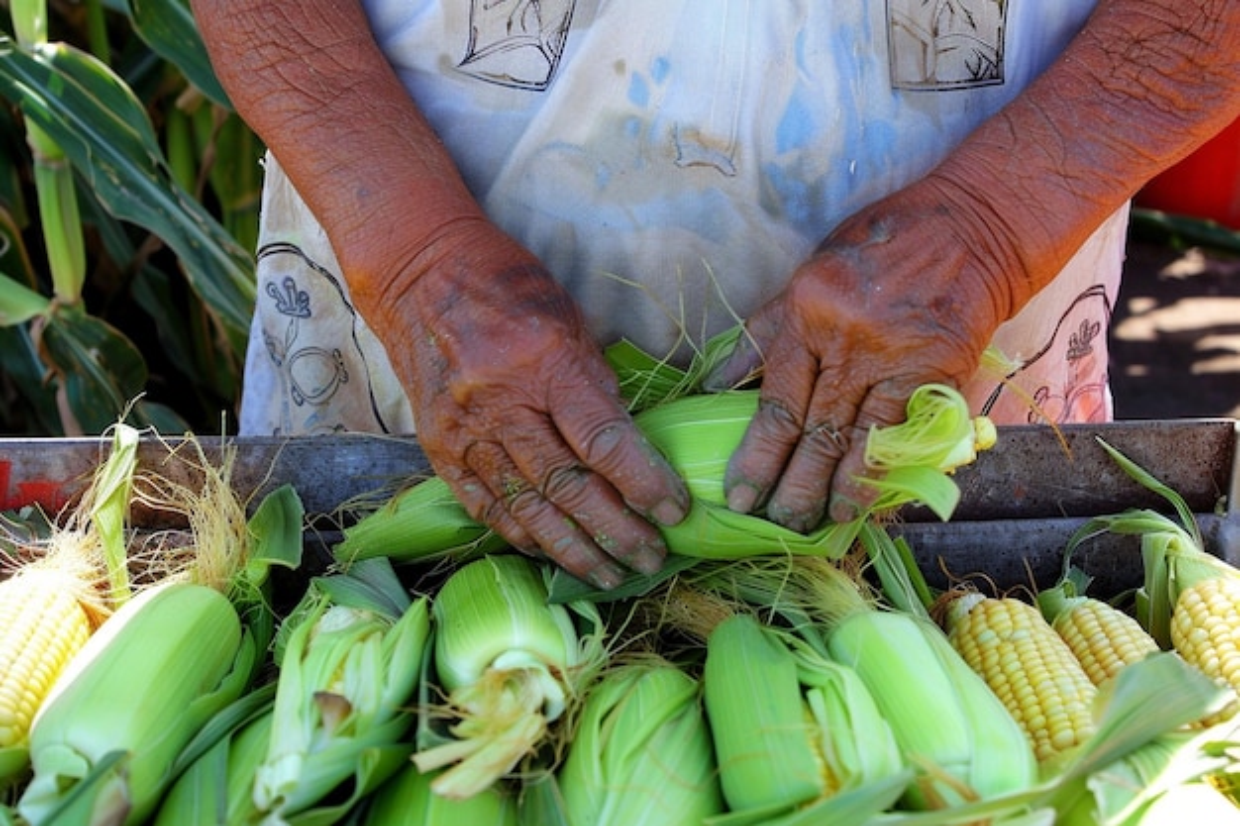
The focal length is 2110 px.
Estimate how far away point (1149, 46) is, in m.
0.930
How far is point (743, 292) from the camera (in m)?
1.036
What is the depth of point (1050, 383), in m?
1.121
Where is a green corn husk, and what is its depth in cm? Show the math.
Position in the image: (702, 468)
Edge pixels: (333, 551), (993, 438)
Size in the image = √((993 - 333)² + (551 - 438)²) = 670 px
Physical size ≈ 28.0 cm
Distance = focal length × physical size / size in the image = 2110 × 28.0 / 670 = 88.2 cm
